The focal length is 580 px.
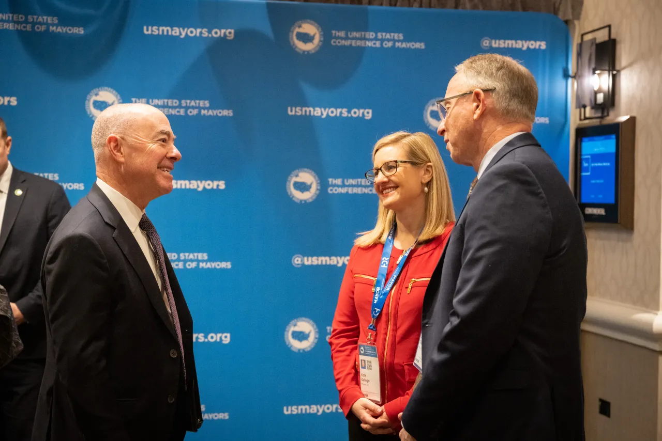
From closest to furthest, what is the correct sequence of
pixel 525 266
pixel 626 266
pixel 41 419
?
pixel 525 266
pixel 41 419
pixel 626 266

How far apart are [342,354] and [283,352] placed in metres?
1.45

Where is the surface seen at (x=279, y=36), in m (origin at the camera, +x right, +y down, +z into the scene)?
(-0.33, -1.19, 3.75)

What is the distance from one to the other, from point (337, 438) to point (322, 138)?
1977 mm

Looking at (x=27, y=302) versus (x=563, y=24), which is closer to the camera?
(x=27, y=302)

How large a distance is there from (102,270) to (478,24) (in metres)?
3.11

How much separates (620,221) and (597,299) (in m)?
0.60

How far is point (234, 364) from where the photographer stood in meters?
3.73

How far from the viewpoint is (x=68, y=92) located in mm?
3605

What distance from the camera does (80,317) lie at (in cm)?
173

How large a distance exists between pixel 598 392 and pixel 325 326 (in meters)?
1.83

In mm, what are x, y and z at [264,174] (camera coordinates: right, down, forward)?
(-433, -299, 3764)

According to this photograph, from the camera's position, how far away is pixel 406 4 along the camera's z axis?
3.97 meters

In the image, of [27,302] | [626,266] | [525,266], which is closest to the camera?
[525,266]

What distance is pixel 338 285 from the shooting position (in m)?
3.84

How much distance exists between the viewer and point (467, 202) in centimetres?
166

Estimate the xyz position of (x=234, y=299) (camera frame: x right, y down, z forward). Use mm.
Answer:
(-619, 506, 3736)

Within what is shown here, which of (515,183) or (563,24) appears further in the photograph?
(563,24)

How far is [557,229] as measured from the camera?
1550 millimetres

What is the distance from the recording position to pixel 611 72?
12.1ft

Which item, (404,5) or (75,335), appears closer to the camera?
(75,335)

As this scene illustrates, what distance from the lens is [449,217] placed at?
239 cm

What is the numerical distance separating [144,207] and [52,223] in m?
1.36
